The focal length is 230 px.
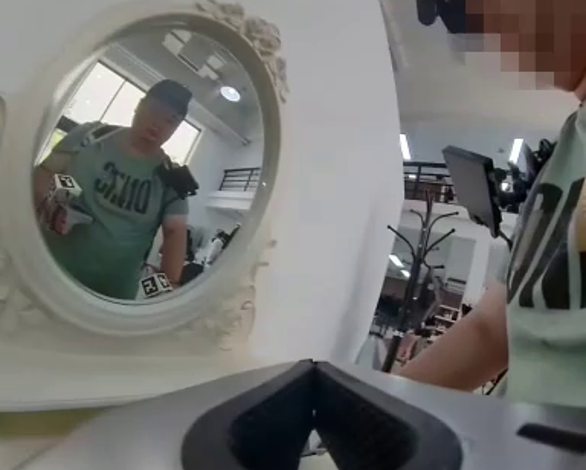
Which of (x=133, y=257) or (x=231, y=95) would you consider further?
(x=231, y=95)

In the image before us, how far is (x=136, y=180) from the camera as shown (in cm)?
37.5

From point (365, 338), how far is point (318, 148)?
1.478 m

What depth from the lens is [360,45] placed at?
857mm

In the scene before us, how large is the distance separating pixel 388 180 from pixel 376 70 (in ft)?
2.194

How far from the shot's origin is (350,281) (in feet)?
3.744

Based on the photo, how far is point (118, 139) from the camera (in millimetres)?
334

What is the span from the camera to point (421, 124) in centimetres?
446.6

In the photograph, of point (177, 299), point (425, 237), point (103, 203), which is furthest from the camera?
point (425, 237)

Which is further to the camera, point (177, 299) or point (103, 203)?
point (177, 299)

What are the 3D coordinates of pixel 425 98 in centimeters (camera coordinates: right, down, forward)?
(275.0, -296.9, 409.1)

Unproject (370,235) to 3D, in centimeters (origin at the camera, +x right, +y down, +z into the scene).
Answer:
(43.7, 0.2, 126.3)

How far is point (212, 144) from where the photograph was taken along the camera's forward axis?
0.486 m

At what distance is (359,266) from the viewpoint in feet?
3.969

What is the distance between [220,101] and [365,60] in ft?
2.747

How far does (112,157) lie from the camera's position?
1.092ft

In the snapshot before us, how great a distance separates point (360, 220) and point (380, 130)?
0.540 metres

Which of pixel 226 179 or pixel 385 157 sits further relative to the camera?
pixel 385 157

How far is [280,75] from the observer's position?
0.505 meters

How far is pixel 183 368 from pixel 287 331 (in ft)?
1.303

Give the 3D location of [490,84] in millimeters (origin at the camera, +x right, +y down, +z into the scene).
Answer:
(3859, -3103, 3229)

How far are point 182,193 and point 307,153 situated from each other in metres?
0.379

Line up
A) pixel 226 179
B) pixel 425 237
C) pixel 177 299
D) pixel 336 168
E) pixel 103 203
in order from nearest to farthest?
pixel 103 203
pixel 177 299
pixel 226 179
pixel 336 168
pixel 425 237
